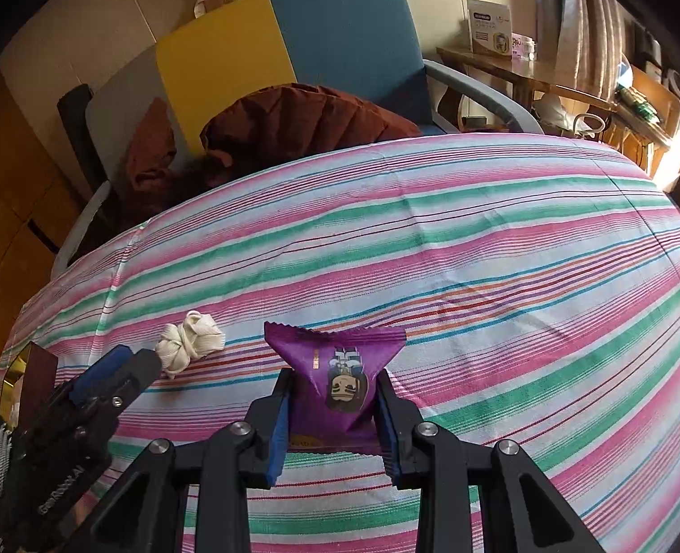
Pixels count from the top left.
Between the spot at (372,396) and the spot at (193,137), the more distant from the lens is the spot at (193,137).
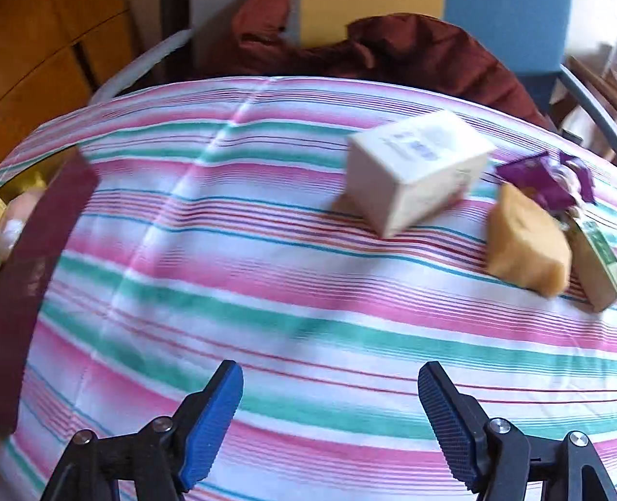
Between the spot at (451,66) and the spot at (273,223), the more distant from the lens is the spot at (451,66).
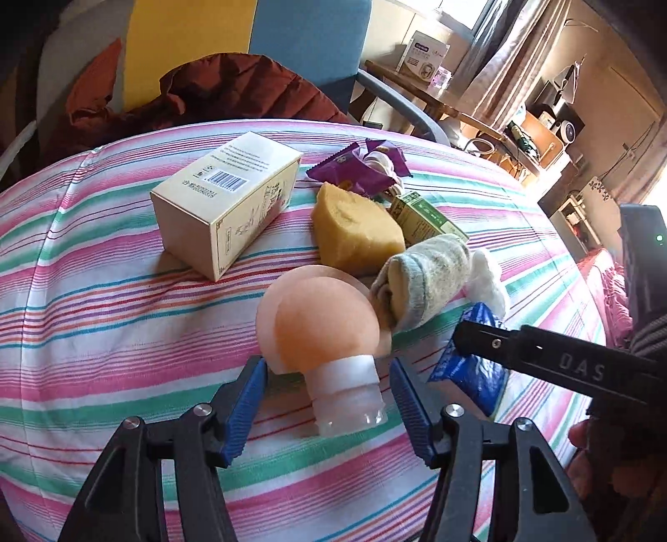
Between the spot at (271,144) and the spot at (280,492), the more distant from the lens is the spot at (271,144).
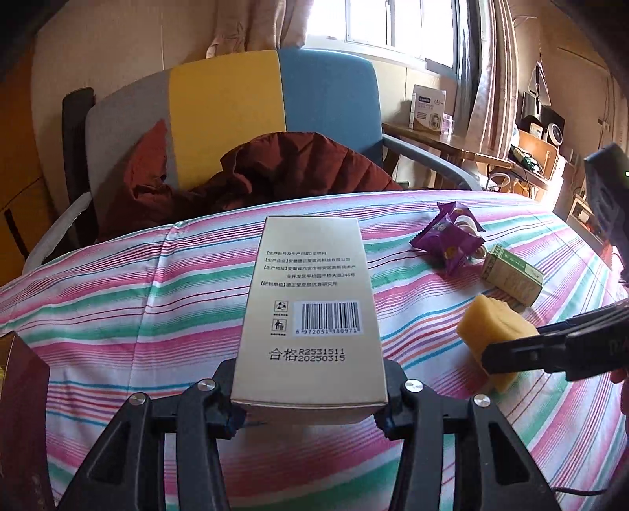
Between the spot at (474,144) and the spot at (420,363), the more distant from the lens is the spot at (474,144).
